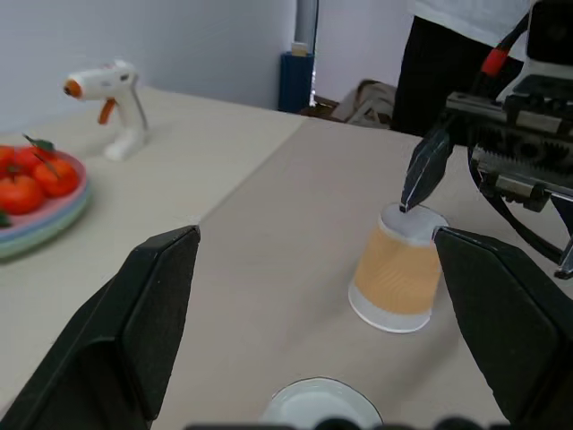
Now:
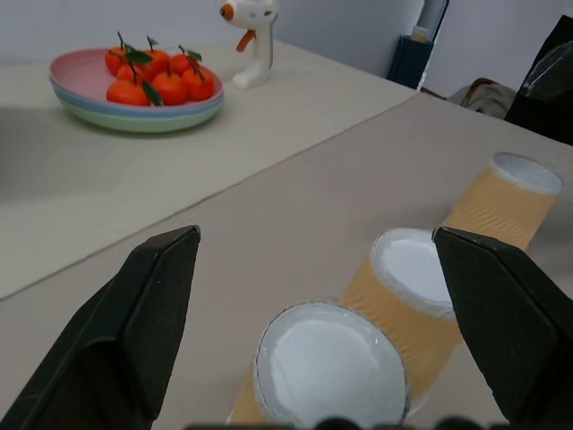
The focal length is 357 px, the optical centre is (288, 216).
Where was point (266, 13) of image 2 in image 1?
[122, 78]
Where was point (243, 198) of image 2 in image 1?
hidden
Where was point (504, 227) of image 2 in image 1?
[409, 285]
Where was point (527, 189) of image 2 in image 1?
[420, 246]
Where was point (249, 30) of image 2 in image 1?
[107, 99]
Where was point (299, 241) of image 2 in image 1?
[201, 361]
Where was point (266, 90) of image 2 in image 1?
[145, 157]
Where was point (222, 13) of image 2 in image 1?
[67, 92]
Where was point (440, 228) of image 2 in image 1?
on the gripper
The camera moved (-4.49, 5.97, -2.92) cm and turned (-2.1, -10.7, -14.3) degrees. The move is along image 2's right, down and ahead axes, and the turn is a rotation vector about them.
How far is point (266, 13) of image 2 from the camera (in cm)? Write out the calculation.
Same point in image 1: (122, 78)
Lens distortion: small
Corrected for the turn = (122, 78) rotated by (2.1, 10.7, 14.3) degrees = (233, 44)
Parallax in x = 233 - 266 = -33 px
Pixels from centre = 233 - 288 = -55 px
Depth = (focal length * move right - pixels from centre * move ahead) / parallax = (357 * (-4.49) - (-55) * (-2.92)) / (-33) = (-1602.93 - 160.6) / (-33) = -1763.53 / (-33) = 53.4 cm
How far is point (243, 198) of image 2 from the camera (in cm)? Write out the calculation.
Same point in image 1: hidden, so can't triangulate
Depth: about 32.6 cm
